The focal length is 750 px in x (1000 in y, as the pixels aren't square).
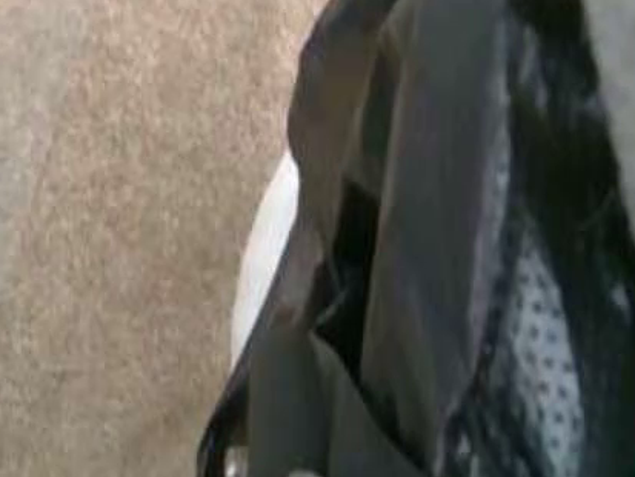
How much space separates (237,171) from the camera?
44.9cm

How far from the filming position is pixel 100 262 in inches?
15.67

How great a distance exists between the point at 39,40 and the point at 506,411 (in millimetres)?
408

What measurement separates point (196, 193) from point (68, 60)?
0.305 feet

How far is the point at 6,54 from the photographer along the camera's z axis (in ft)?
1.38

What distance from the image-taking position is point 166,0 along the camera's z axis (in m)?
0.47

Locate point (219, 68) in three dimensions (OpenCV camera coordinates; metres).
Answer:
(-0.062, -0.078, 0.471)

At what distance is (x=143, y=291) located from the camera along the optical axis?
1.315 feet

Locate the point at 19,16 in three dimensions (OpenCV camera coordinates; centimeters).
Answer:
(-17.2, -9.5, 43.3)

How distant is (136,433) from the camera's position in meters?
0.37

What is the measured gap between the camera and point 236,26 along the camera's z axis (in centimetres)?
48.6

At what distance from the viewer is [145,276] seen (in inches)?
15.90

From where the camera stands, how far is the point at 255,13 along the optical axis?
0.50 m

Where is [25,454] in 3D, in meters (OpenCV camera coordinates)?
(-0.140, 0.077, 0.350)
